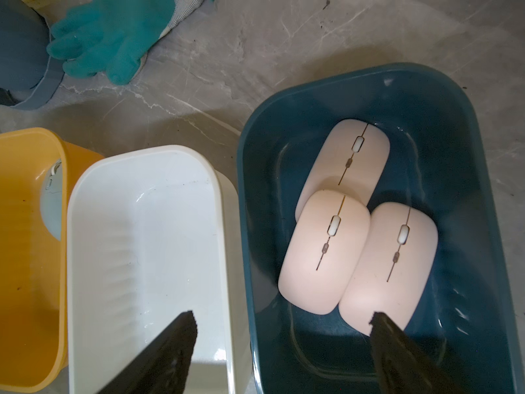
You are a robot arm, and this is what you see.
Input: Looking through the gripper camera, what's the vertical distance between the gripper's aim line and the green glove? Round it.
Output: 14 centimetres up
Input: For the next grasp on the green glove, shift left or shift right?
Output: Left
Input: gripper pushed 14 centimetres where it points... still short of the green glove? (Y/N)
Output: Y
